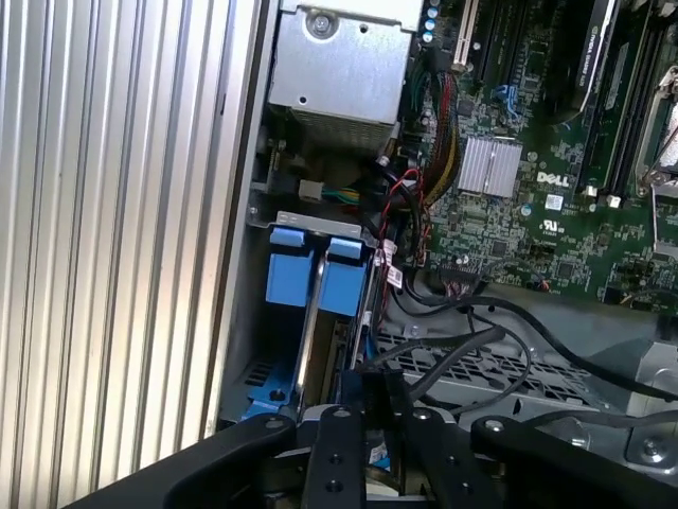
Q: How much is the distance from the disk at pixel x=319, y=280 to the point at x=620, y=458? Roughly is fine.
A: ~24 cm
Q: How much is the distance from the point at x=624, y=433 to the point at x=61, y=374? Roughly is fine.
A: ~47 cm
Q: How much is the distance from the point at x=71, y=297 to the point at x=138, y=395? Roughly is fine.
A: ~11 cm
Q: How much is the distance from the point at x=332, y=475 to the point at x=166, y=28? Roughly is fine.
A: ~40 cm
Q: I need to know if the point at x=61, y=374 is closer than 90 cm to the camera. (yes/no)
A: Yes
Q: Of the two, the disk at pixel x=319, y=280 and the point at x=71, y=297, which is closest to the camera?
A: The disk at pixel x=319, y=280
